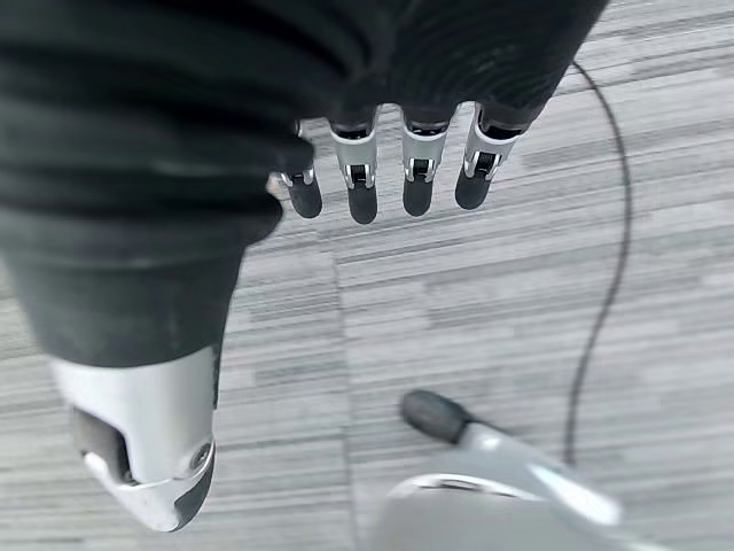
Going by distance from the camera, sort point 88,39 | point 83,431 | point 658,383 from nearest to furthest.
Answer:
point 88,39 < point 83,431 < point 658,383

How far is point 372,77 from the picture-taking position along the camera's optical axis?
68 mm

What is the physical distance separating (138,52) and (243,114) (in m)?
0.016

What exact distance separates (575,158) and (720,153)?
209 mm

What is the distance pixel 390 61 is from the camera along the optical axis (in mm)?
64

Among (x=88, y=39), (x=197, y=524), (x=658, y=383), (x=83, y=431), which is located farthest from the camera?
(x=197, y=524)

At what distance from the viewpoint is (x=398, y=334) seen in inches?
22.99

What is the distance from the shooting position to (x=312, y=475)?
1.913ft

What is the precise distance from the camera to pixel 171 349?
0.066 metres

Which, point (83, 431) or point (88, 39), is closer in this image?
point (88, 39)

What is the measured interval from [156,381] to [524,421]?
1.907 feet

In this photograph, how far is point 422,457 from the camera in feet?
1.820

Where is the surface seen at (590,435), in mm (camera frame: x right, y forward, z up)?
(346, 521, -205)

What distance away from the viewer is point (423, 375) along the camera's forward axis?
568 millimetres

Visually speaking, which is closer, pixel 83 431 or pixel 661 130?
pixel 83 431

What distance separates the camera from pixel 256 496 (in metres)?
0.595

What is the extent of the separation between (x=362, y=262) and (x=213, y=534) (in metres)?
0.517

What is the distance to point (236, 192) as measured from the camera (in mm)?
61

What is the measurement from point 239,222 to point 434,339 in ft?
1.768

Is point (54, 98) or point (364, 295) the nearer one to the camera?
point (54, 98)

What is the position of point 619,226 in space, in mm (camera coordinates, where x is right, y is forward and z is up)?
(412, 551, 102)

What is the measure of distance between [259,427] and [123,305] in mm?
608

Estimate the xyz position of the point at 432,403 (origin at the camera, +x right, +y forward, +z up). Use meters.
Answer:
(0.126, 0.547, -0.167)
